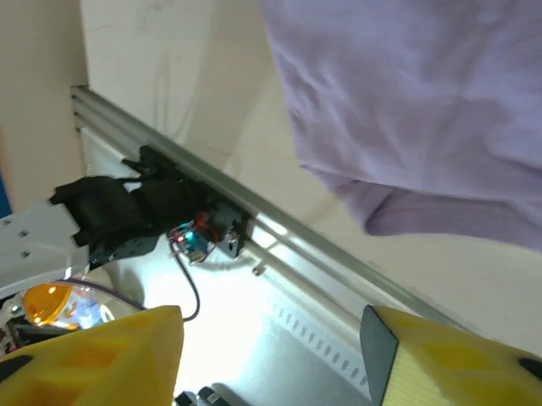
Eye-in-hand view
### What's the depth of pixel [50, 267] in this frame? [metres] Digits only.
0.278

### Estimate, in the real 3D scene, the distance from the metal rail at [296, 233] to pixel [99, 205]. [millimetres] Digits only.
192

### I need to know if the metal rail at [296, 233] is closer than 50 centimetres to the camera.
Yes.

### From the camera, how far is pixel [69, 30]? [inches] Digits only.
19.7

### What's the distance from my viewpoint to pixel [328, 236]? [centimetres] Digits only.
30.4

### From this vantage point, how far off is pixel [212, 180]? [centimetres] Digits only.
38.8

